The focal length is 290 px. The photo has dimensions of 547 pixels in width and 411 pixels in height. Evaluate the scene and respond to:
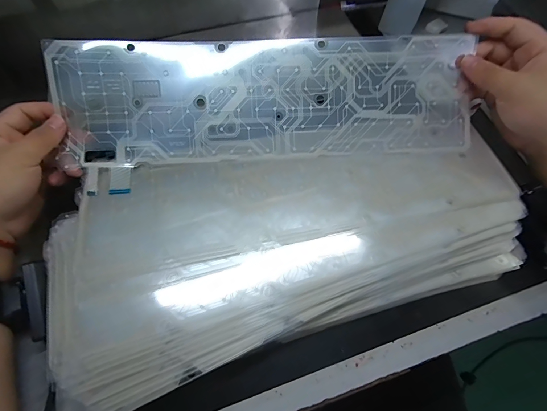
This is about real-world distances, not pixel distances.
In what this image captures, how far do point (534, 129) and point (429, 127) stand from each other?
8.9 centimetres

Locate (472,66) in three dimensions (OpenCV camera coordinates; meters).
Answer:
(0.205, -0.143, 0.296)

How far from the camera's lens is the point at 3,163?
9.96 inches

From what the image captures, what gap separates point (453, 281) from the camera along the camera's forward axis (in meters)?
0.292

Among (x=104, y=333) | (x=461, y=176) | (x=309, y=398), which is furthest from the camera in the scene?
(x=461, y=176)

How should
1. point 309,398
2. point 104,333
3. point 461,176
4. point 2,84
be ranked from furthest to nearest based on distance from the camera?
point 2,84 → point 461,176 → point 309,398 → point 104,333

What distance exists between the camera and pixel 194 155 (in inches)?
11.91

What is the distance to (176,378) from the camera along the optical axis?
230 mm

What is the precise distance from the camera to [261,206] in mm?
281

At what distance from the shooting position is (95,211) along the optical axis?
280 millimetres

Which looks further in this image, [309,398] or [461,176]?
[461,176]

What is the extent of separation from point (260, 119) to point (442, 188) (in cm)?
20.1

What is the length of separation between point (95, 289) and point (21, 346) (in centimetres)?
9.3

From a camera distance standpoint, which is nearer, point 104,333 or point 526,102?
point 104,333

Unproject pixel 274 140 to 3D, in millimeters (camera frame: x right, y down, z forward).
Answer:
(1, -69, 305)

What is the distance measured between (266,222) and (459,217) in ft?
0.619

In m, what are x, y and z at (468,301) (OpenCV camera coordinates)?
(0.200, 0.099, 0.295)

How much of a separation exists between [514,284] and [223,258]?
1.009ft

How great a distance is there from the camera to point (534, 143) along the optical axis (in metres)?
0.282

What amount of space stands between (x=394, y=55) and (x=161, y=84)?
243 mm

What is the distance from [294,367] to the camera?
0.267 m

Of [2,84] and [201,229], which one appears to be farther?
[2,84]

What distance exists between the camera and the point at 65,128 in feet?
0.943
